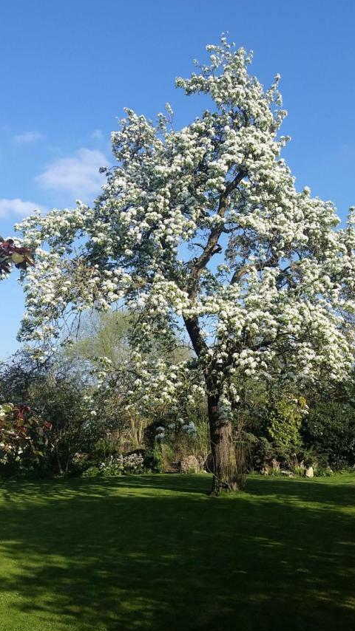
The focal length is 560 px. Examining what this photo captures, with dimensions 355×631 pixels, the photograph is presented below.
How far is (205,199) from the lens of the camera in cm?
1556

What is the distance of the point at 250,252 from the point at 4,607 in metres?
11.6

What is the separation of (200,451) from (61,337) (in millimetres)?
10436

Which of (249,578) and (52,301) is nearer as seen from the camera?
(249,578)

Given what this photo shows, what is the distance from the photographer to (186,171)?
1579 cm

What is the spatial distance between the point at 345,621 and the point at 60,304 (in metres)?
10.4

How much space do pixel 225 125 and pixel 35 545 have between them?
39.5 ft

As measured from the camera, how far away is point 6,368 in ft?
80.1

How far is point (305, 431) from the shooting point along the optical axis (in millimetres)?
22499

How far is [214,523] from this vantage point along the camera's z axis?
12.5m

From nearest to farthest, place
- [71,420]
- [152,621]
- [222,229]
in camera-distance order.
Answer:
1. [152,621]
2. [222,229]
3. [71,420]

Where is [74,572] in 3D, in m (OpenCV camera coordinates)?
(-1.66, 4.15, 9.13)

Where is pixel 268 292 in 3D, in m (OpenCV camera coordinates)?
(2.26, -0.56, 14.00)

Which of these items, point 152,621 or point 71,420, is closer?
point 152,621

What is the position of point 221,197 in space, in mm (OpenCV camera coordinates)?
(1258, -3375, 16113)

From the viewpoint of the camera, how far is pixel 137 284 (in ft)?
49.8

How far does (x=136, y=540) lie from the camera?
1137cm

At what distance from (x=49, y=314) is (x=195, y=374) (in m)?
4.14

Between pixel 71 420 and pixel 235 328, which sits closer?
pixel 235 328

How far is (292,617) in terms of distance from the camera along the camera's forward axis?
689 cm

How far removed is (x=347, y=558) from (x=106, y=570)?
3.96m

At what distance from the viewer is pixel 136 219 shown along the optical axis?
15647 mm

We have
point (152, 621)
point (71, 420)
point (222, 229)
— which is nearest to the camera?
point (152, 621)
